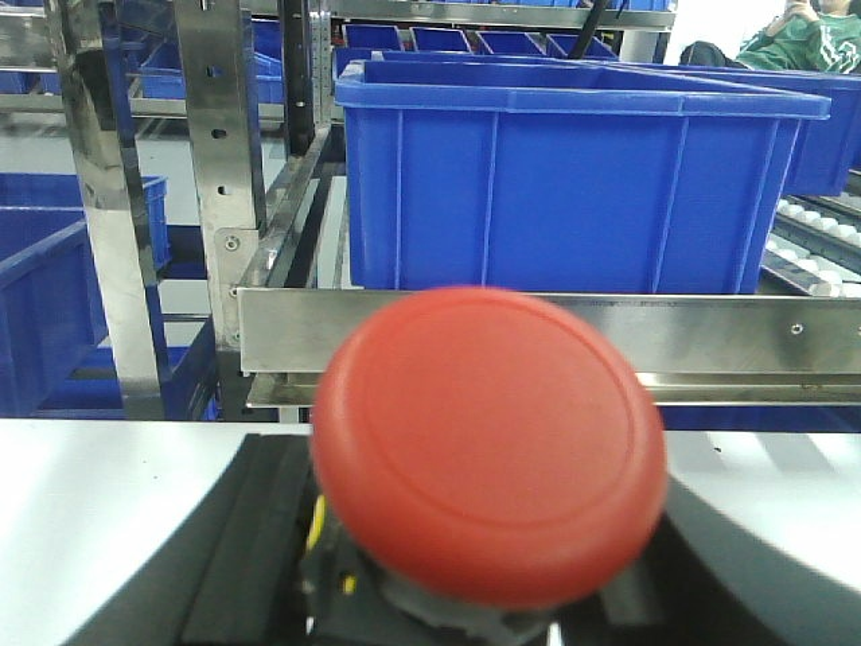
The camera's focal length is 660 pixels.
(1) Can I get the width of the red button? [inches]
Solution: approx. 1.7 in
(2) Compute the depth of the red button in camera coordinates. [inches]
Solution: approx. 3.1 in
